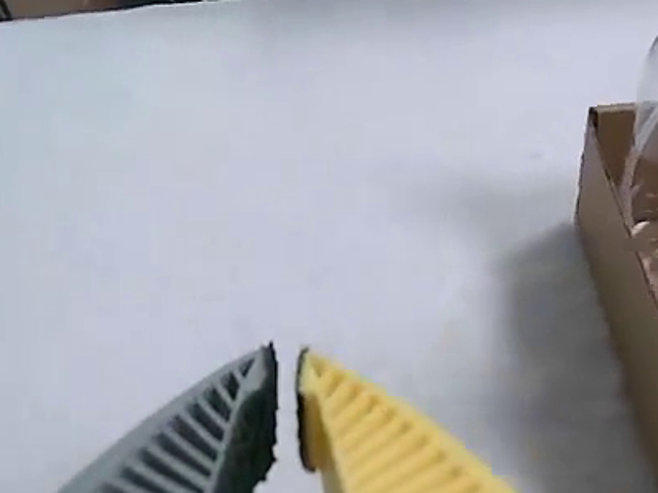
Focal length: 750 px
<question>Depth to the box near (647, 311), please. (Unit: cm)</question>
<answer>I'd say 18.1 cm.</answer>
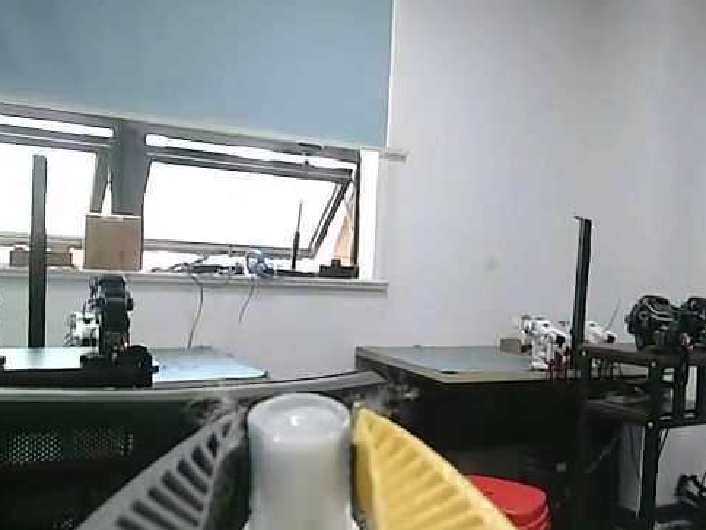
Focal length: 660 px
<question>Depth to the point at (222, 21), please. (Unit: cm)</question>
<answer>I'd say 220.2 cm.</answer>
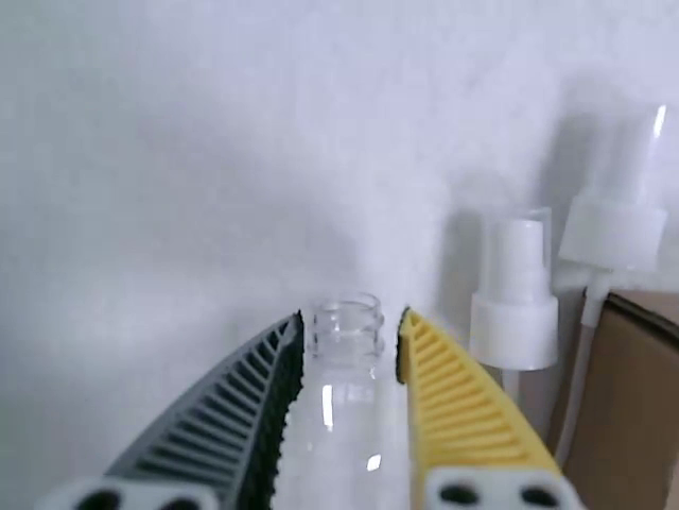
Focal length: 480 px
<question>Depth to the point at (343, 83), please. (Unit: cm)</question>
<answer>I'd say 12.2 cm.</answer>
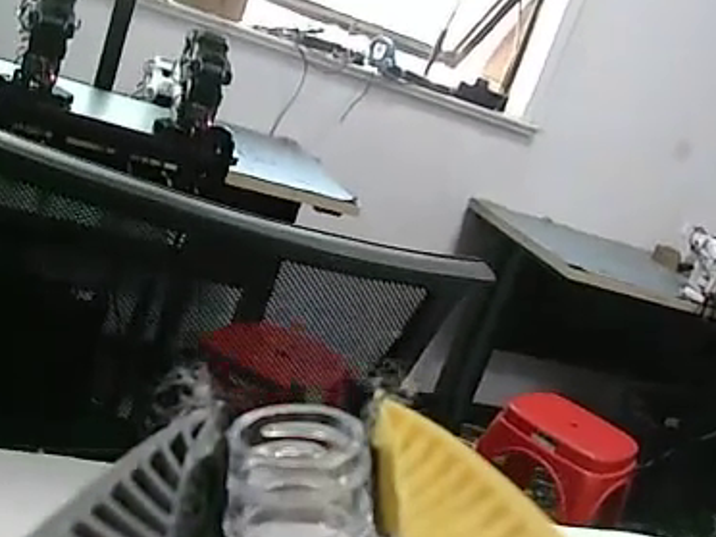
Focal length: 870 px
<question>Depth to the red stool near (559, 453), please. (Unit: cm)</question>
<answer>I'd say 188.5 cm.</answer>
